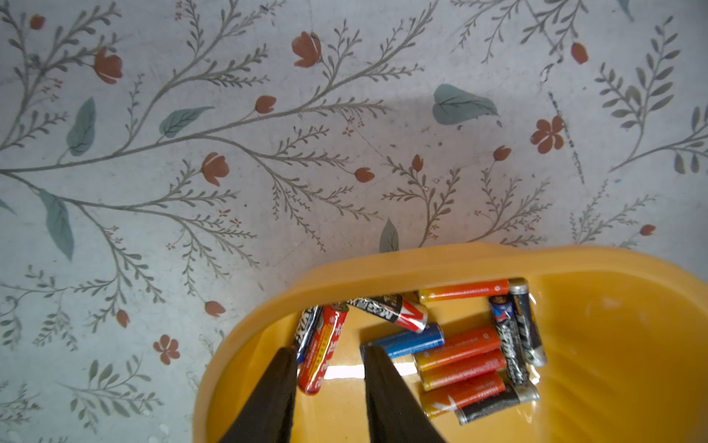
In gripper-forward terms, how far away is the red battery at (322, 349) from the tips (millimetres)?
24mm
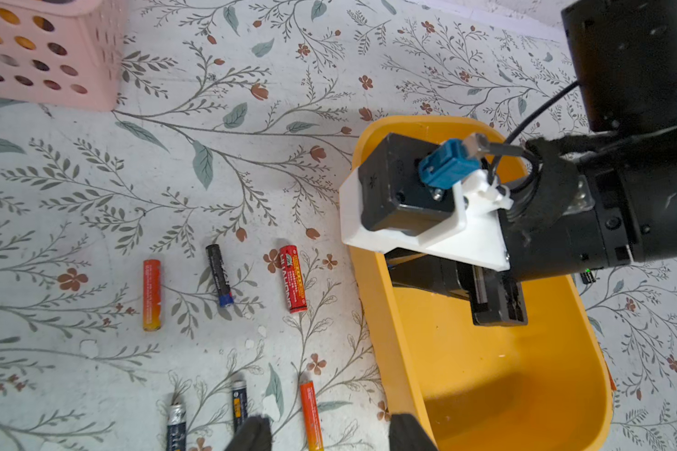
In gripper-forward terms, how far away is the yellow storage box at (491, 388) from the tips (millimetres)?
125mm
